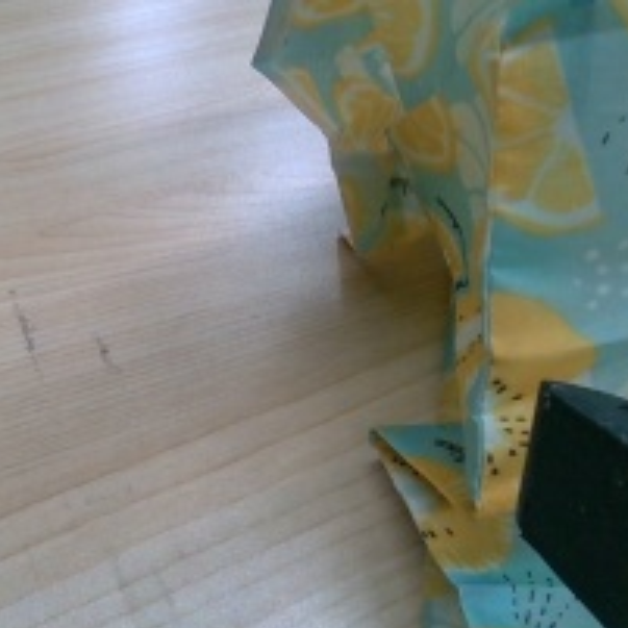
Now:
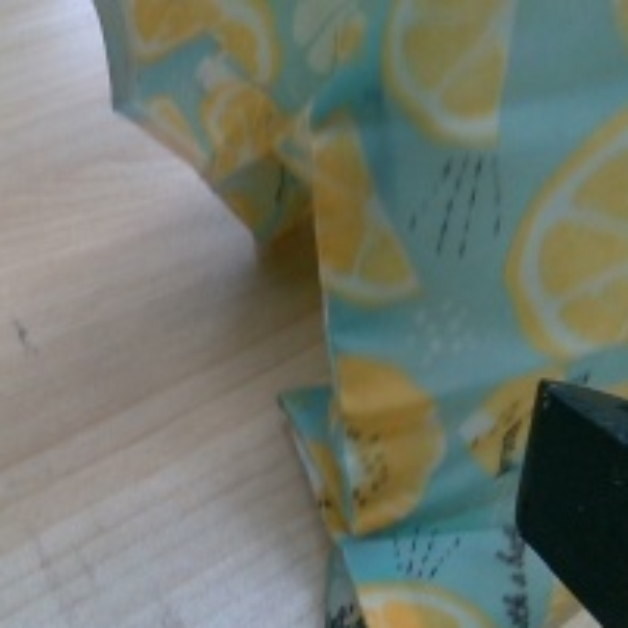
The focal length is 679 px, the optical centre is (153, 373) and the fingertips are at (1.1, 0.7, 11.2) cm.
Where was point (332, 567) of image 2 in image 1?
[429, 613]
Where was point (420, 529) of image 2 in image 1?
[534, 575]
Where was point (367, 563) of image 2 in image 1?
[482, 608]
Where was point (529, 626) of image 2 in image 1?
out of view
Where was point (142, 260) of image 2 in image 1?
[227, 290]
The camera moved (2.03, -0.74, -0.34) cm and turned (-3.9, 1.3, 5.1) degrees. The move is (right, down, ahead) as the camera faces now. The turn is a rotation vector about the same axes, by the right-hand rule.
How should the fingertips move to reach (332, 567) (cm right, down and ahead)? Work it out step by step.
Match in image 1: (429, 613)
Lens distortion: small
Corrected for the turn = (429, 613) rotated by (3.9, -1.3, -5.1) degrees = (423, 536)
Disparity in x = 423 - 332 = 91 px
Pixels from centre = 423 - 153 = 270 px
Depth = (focal length · move right - pixels from centre · move ahead) / disparity = (679 · 2.03 - 270 · (-0.34)) / 91 = (1378.37 - (-91.8)) / 91 = 1470.17 / 91 = 16.2 cm
Right of the camera = (x - centre x) · depth / focal length = (332 - 153) · 16.2 / 679 = 4.3 cm
Down from the camera = (y - centre y) · depth / focal length = (567 - 373) · 16.2 / 679 = 4.6 cm
Offset = (right, down, depth) - fingertips = (4.3, 4.6, 16.2) - (1.1, 0.7, 11.2) = (3.2, 3.9, 5.0) cm
If I closed now, would that point be between the fingertips? no
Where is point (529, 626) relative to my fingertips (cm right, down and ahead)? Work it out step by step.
Match in image 1: out of view, so can't triangulate
Depth ≈ 14.5 cm
Right of the camera = (x - centre x) · depth / focal length = (529 - 153) · 14.5 / 679 = 8.0 cm
Down from the camera = (y - centre y) · depth / focal length = (626 - 373) · 14.5 / 679 = 5.4 cm
Offset = (right, down, depth) - fingertips = (8.0, 5.4, 14.5) - (1.1, 0.7, 11.2) = (6.9, 4.7, 3.3) cm
If I closed now, would that point be between the fingertips? no
